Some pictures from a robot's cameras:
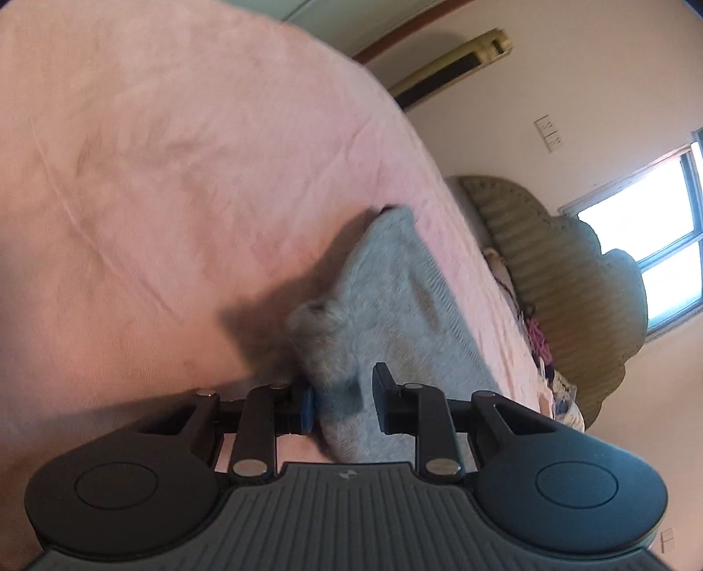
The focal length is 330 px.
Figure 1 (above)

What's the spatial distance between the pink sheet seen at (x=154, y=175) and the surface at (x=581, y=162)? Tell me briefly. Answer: approx 1756 mm
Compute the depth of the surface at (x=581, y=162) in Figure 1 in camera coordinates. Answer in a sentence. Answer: The depth is 1211 mm.
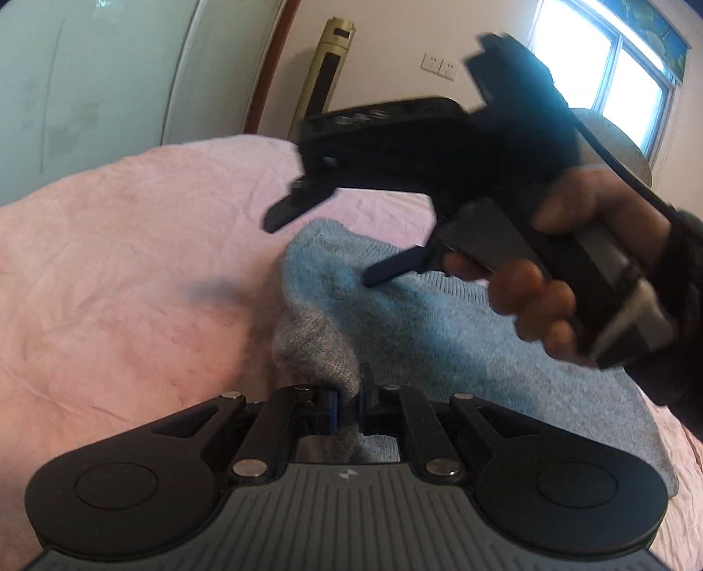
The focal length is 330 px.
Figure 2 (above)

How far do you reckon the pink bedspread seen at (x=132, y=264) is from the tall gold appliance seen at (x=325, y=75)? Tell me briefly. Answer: Looks like 1256 mm.
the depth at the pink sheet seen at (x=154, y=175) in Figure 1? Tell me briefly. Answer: Roughly 130 mm.
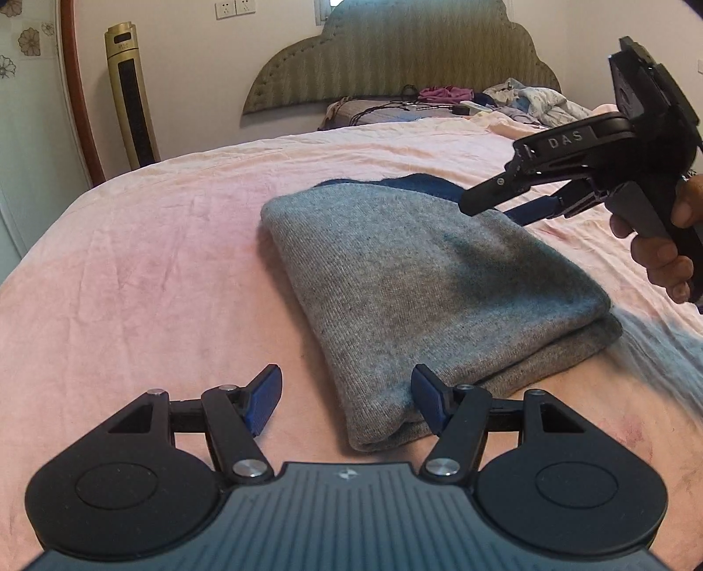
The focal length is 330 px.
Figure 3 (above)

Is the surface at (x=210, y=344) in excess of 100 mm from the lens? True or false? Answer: True.
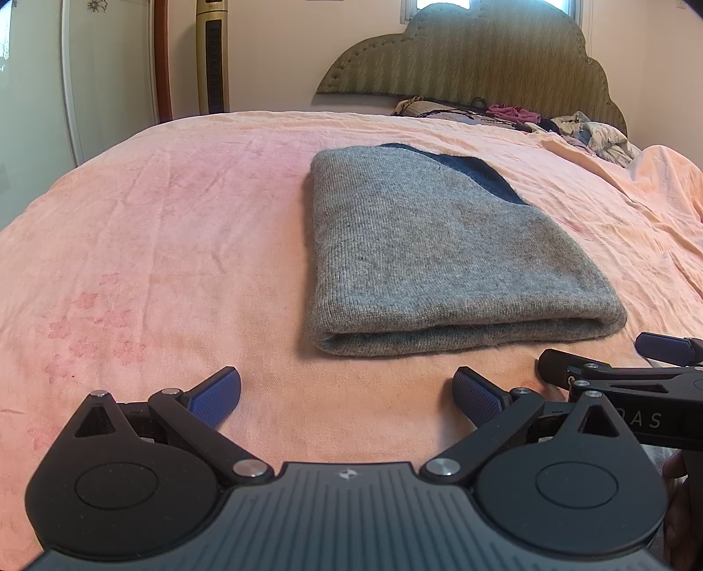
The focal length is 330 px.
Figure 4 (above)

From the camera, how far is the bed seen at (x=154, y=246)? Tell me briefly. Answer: Close to 216 mm.
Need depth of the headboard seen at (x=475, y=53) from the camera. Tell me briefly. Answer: Approximately 1155 mm.
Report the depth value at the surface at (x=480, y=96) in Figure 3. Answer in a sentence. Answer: The surface at (x=480, y=96) in Figure 3 sits about 1276 mm away.
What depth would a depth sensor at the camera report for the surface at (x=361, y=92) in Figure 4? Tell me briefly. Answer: Somewhere near 1312 mm.
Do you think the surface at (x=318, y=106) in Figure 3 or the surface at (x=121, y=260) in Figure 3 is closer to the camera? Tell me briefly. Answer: Closer: the surface at (x=121, y=260) in Figure 3
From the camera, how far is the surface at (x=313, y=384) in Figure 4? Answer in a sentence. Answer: Its depth is about 140 mm.
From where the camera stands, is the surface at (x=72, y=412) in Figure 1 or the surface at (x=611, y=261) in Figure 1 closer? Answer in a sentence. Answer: It's the surface at (x=72, y=412) in Figure 1.
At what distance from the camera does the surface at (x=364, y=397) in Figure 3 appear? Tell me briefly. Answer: Roughly 141 mm.
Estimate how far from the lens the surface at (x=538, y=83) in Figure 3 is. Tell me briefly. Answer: 1380 mm from the camera.
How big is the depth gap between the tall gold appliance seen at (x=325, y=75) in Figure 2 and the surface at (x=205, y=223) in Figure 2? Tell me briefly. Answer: Around 823 mm deeper.
